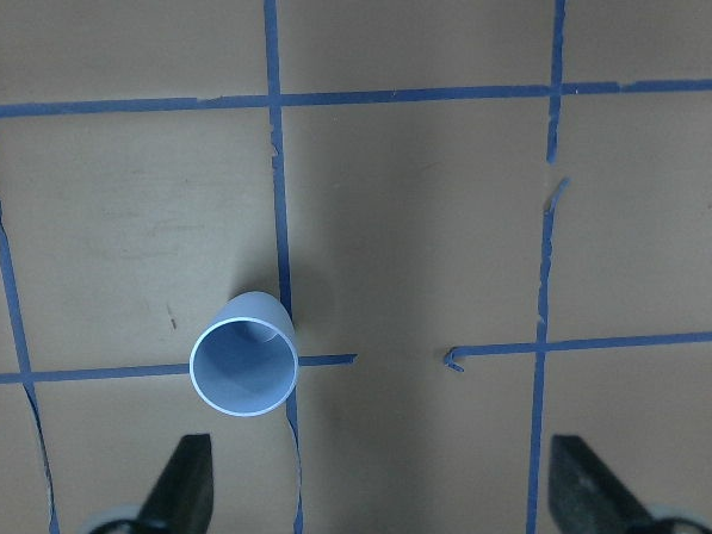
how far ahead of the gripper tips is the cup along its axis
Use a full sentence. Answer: The cup lies ahead of the gripper tips, along the gripper axis, by 0.311 meters.
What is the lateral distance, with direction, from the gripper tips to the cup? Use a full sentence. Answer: The TCP must translate sideways to align with the cup, by 0.092 meters left.
